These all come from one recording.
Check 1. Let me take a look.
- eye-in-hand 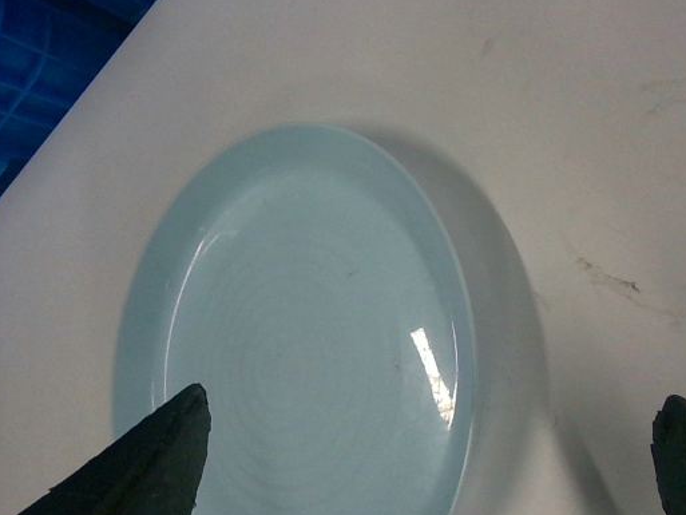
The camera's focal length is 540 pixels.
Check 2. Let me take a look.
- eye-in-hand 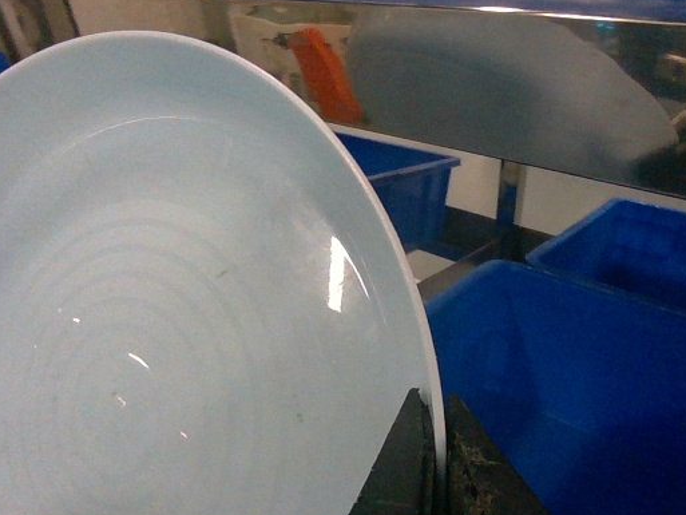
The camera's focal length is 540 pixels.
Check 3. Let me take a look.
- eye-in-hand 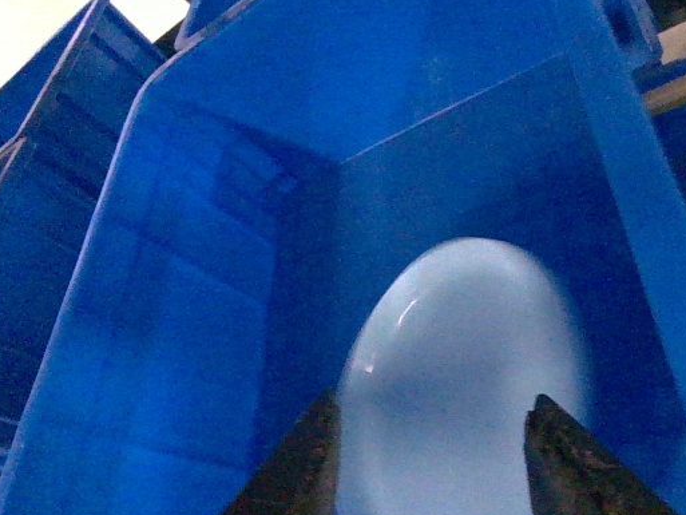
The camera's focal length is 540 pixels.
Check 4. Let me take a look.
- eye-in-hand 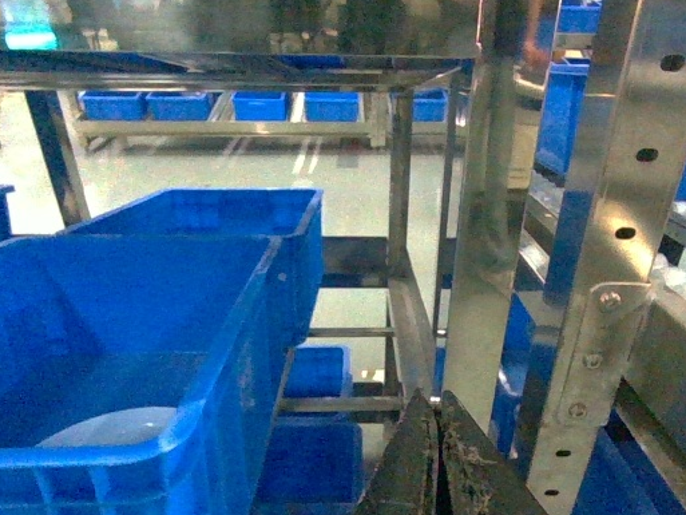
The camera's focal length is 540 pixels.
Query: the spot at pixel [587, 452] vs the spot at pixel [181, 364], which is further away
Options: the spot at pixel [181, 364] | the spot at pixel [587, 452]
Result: the spot at pixel [181, 364]
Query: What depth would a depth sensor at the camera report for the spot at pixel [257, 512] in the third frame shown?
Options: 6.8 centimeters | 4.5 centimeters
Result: 6.8 centimeters
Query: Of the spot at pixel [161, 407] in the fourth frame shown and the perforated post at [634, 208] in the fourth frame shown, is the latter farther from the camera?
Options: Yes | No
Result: No
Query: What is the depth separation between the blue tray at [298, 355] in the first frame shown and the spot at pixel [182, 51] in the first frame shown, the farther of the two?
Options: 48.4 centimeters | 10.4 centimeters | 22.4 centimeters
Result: 10.4 centimeters
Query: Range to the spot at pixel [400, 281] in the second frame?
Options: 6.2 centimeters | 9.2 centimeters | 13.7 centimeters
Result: 9.2 centimeters
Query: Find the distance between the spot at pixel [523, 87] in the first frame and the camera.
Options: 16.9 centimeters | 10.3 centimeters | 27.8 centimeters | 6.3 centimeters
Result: 16.9 centimeters
